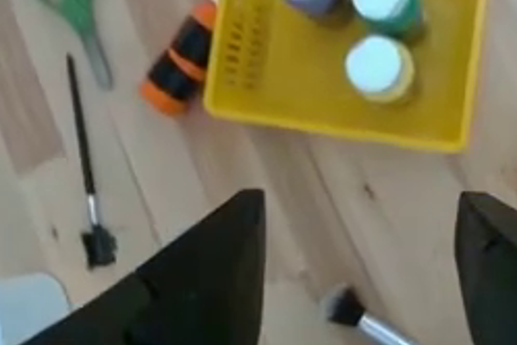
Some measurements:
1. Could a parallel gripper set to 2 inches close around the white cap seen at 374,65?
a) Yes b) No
a)
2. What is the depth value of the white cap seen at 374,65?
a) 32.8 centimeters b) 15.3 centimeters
a)
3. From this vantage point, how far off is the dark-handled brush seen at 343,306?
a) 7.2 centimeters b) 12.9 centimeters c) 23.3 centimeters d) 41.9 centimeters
d)
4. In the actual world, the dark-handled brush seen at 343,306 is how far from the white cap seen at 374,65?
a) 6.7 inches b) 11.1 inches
a)
